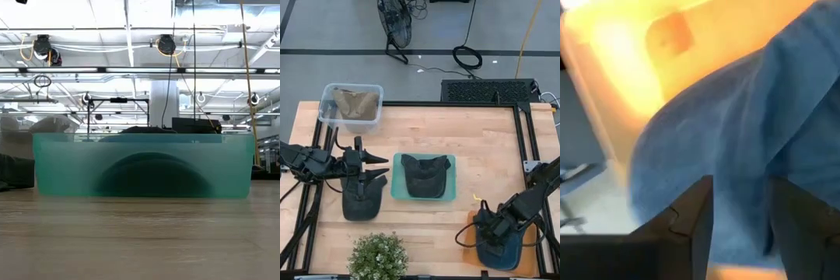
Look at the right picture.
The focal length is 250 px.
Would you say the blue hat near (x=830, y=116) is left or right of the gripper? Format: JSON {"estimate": "right"}
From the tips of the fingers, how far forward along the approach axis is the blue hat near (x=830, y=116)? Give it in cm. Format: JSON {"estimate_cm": 2.5}
